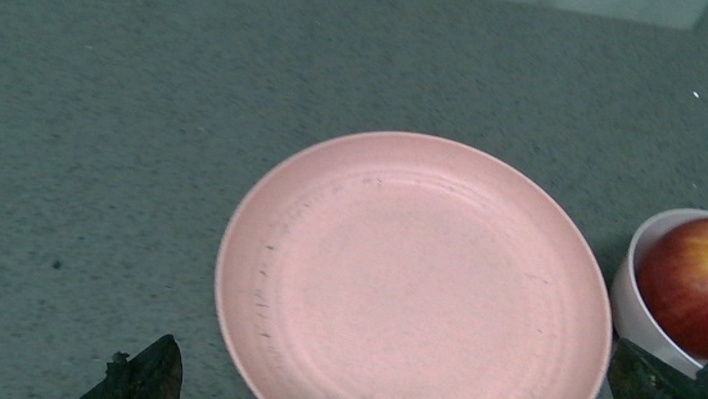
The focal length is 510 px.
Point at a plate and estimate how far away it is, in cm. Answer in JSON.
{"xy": [414, 306], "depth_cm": 30.7}
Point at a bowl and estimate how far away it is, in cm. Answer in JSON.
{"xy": [634, 322], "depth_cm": 28.8}
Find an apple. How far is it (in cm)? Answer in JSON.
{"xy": [697, 273], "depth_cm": 26.6}
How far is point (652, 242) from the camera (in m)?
0.308
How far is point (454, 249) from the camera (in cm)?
33.2
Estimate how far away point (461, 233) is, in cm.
33.9
